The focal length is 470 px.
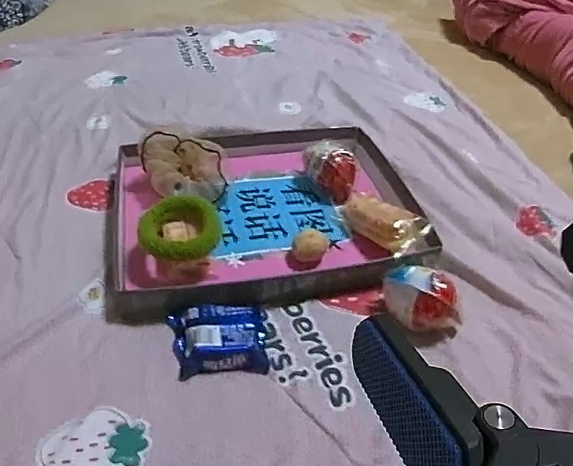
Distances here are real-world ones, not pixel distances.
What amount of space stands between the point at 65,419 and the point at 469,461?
0.964ft

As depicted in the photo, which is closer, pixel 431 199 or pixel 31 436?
pixel 31 436

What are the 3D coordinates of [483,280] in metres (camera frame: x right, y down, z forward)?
(0.195, 0.048, 0.426)

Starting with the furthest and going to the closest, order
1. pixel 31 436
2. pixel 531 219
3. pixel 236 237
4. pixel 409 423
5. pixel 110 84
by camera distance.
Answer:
pixel 110 84 > pixel 531 219 > pixel 236 237 > pixel 31 436 > pixel 409 423

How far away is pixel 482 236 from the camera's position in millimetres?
482

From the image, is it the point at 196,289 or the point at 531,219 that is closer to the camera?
the point at 196,289

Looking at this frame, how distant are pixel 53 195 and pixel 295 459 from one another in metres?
0.376

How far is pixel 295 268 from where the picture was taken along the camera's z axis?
433 millimetres

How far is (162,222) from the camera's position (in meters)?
0.414

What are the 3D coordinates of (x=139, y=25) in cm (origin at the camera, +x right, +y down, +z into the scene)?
(-32.2, -47.6, 95.1)

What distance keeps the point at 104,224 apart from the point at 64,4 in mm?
1080

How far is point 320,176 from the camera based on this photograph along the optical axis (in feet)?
1.644

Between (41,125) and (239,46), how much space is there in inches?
16.60

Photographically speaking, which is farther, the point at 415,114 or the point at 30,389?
the point at 415,114

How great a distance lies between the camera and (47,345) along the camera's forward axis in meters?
0.327

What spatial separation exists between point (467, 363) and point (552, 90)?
77.1 centimetres

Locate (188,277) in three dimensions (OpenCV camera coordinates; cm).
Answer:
(-8.5, 3.9, 40.3)

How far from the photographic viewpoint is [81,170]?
50.8 centimetres

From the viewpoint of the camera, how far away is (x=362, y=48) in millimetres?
864

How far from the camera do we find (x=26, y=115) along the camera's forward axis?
0.583 meters

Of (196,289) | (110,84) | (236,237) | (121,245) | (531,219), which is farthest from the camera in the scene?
(110,84)

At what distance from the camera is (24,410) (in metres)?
0.278

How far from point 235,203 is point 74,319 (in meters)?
0.212
